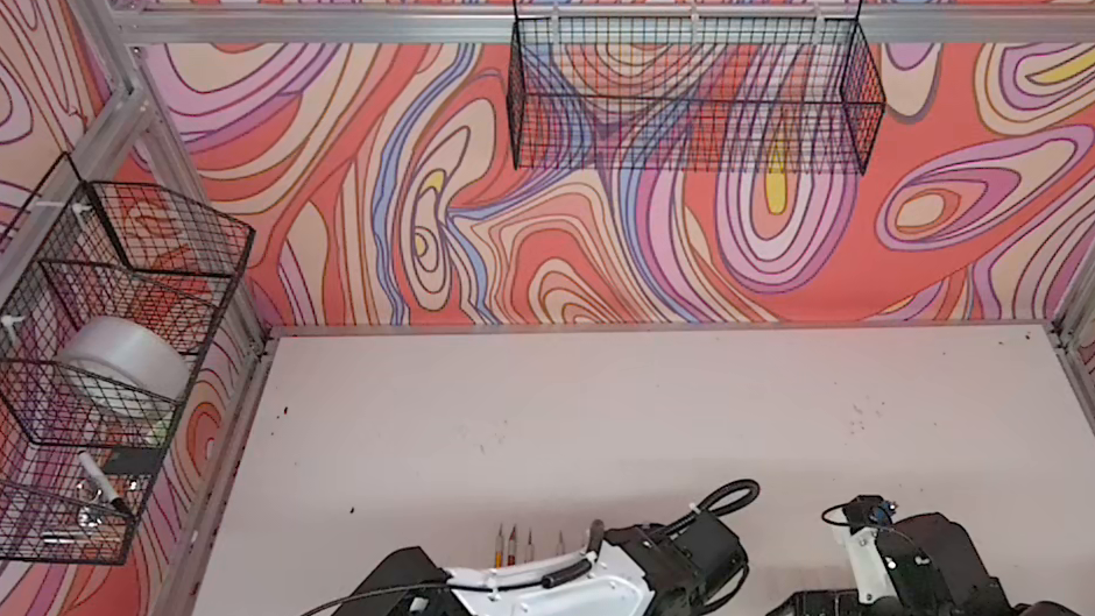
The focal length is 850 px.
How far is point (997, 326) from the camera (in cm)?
127.3
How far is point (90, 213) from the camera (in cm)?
83.9
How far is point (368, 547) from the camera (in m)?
0.526
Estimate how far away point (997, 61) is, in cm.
97.6
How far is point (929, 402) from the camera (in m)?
1.141
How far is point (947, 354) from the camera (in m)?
1.203
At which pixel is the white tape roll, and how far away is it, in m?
(128, 367), 0.739 m
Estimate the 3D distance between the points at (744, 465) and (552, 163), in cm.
45.2
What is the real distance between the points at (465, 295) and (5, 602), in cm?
65.2
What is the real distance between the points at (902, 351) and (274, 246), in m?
0.892
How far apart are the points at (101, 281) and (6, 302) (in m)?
0.077
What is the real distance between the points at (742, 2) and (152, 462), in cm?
75.3
